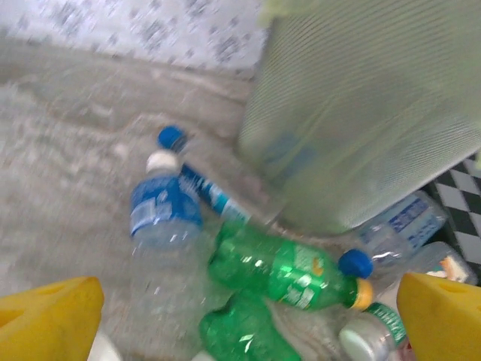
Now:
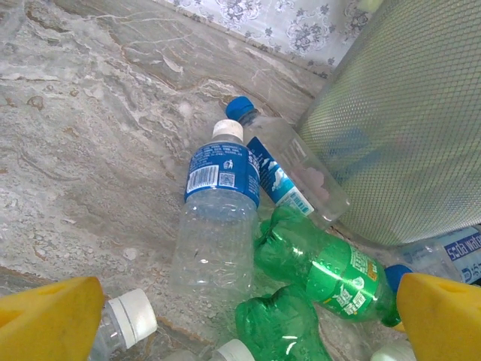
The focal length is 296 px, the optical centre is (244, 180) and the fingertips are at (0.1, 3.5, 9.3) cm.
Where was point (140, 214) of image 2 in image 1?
[94, 261]
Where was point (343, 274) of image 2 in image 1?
[289, 273]
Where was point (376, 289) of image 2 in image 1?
[324, 281]
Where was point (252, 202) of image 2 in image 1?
[193, 224]
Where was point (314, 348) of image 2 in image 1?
[271, 341]
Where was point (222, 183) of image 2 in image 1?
[160, 215]
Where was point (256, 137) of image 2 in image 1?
[188, 161]
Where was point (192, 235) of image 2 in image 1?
[143, 268]
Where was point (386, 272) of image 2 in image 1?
[340, 261]
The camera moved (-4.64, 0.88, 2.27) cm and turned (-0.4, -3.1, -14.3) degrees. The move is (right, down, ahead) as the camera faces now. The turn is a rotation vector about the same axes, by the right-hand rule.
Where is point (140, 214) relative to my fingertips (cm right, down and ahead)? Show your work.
Same point in image 1: (94, 261)
Lens distortion: small
Corrected for the turn = (94, 261) rotated by (0.4, 3.1, 14.3) degrees = (99, 220)
Shift in x = 99 - 140 = -41 px
Pixels from centre = 99 - 244 = -145 px
Depth = (focal length * move right - pixels from centre * move ahead) / shift = (296 * (-4.64) - (-145) * 2.27) / (-41) = (-1373.44 - (-329.15)) / (-41) = -1044.29 / (-41) = 25.5 cm
Right of the camera = (x - centre x) * depth / focal length = (140 - 244) * 25.5 / 296 = -9.0 cm
Down from the camera = (y - centre y) * depth / focal length = (214 - 180) * 25.5 / 296 = 2.9 cm
Offset = (right, down, depth) - fingertips = (-9.0, 2.9, 25.5) - (0.1, 3.5, 9.3) = (-9.1, -0.6, 16.2) cm
Would closing now pinch that exact spot? no
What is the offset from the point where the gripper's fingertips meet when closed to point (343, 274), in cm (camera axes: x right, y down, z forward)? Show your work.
Same point in image 1: (289, 273)
Lens distortion: small
Corrected for the turn = (289, 273) rotated by (0.4, 3.1, 14.3) degrees = (281, 282)
Shift in x = 281 - 343 = -62 px
Pixels from centre = 281 - 244 = 37 px
Depth = (focal length * move right - pixels from centre * move ahead) / shift = (296 * (-4.64) - 37 * 2.27) / (-62) = (-1373.44 - 83.99) / (-62) = -1457.43 / (-62) = 23.5 cm
Right of the camera = (x - centre x) * depth / focal length = (343 - 244) * 23.5 / 296 = 7.9 cm
Down from the camera = (y - centre y) * depth / focal length = (274 - 180) * 23.5 / 296 = 7.5 cm
Offset = (right, down, depth) - fingertips = (7.9, 7.5, 23.5) - (0.1, 3.5, 9.3) = (7.8, 4.0, 14.2) cm
Would closing now pinch that exact spot? no
